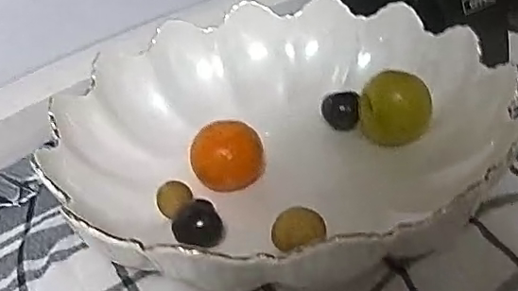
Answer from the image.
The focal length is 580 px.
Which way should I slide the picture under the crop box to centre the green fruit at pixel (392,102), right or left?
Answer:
left
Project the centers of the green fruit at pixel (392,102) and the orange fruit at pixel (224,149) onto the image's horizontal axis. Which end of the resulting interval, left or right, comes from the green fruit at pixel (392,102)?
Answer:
right
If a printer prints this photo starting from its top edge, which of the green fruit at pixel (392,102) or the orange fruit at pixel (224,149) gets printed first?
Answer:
the green fruit
